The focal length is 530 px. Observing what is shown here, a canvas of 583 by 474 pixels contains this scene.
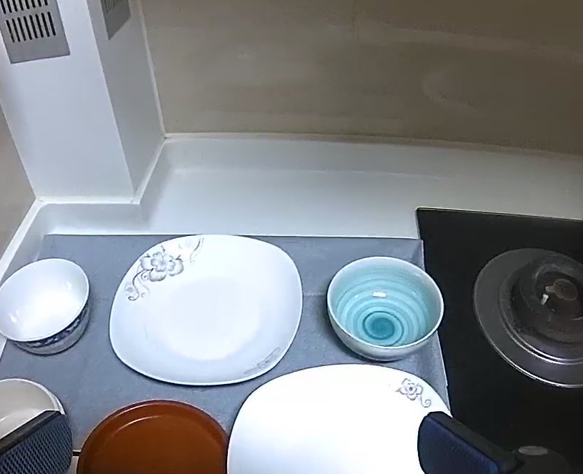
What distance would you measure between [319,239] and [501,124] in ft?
1.00

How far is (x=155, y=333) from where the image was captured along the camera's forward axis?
1.773ft

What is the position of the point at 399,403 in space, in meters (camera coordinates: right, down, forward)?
(0.102, 0.151, 0.470)

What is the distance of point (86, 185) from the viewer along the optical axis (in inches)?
24.79

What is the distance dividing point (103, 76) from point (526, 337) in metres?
0.53

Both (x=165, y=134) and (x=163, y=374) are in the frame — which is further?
(x=165, y=134)

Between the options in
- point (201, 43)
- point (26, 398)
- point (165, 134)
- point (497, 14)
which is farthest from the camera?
point (165, 134)

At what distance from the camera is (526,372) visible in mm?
502

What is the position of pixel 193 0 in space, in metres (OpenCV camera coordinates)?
(-0.112, -0.290, 0.598)

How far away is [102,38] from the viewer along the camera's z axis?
1.684ft

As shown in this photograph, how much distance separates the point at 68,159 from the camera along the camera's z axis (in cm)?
60.2

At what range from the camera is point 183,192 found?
723 mm

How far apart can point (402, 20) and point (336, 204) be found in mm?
253

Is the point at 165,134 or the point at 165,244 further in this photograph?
the point at 165,134

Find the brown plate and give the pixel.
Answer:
(153, 467)

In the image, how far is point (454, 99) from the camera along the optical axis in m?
0.67

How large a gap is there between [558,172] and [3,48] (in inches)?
28.98

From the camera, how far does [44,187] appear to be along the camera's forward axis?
2.072 feet
